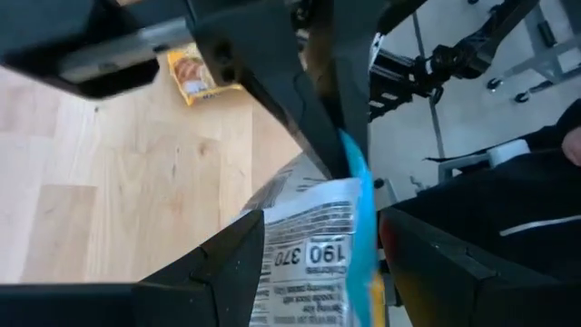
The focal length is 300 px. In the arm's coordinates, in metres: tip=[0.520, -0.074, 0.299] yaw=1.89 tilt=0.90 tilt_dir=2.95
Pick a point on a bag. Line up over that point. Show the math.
Bag: at (317, 263)
Going straight down, the gripper lands at: (320, 217)
Gap right in the picture ≈ -0.004 m
Gap up in the picture ≈ -0.016 m
Picture right, in the arm's axes = (cos(yaw), sin(yaw)) = (cos(1.89), sin(1.89)) = (-0.314, 0.949)
Picture up, in the arm's axes = (-sin(yaw), cos(yaw)) = (-0.949, -0.314)
Move = gap right · picture right + gap up · picture up = -0.004 · (-0.314, 0.949) + (-0.016) · (-0.949, -0.314) = (0.016, 0.001) m
Target = tip + move = (0.520, -0.074) + (0.016, 0.001) = (0.536, -0.073) m
Length of the move = √(0.016² + 0.001²) = 0.016 m
Lined up before the move (within 0.02 m)? 0.016 < 0.02, so yes
